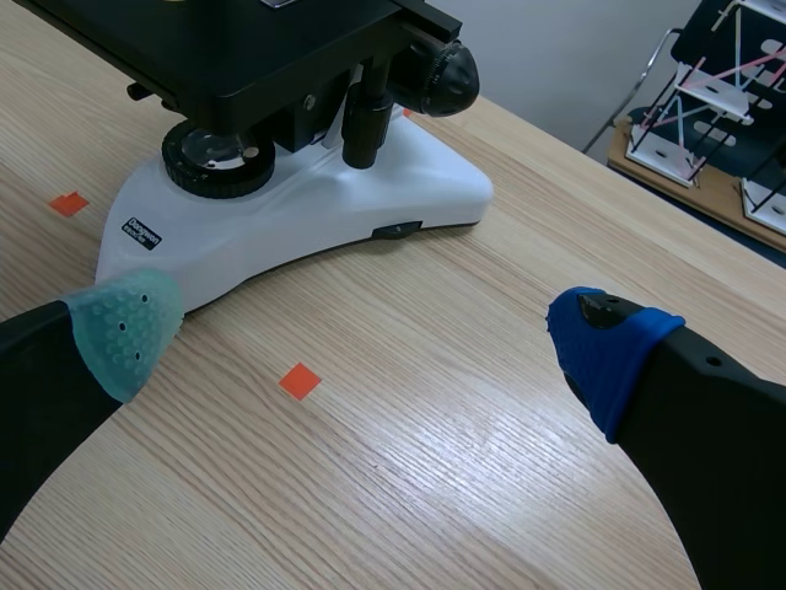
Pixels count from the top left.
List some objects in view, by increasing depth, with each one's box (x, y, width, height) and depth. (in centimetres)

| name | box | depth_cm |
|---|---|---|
| black and white microscope | [17, 0, 475, 311] | 28.8 |
| orange paper square | [279, 364, 42, 37] | 30.6 |
| orange paper square | [49, 192, 39, 26] | 33.9 |

